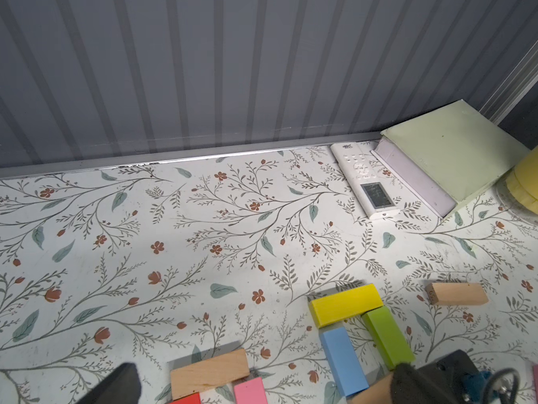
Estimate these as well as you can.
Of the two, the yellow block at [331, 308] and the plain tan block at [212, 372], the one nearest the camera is the plain tan block.
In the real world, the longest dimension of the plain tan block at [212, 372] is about 74mm.
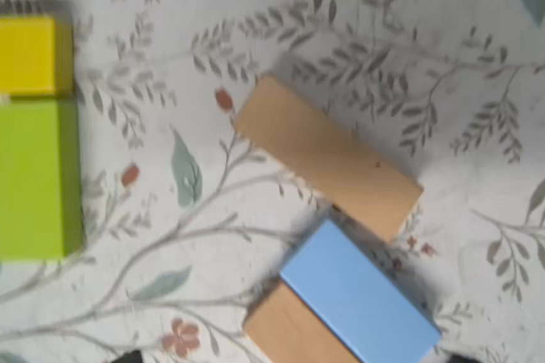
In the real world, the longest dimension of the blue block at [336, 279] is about 62mm.
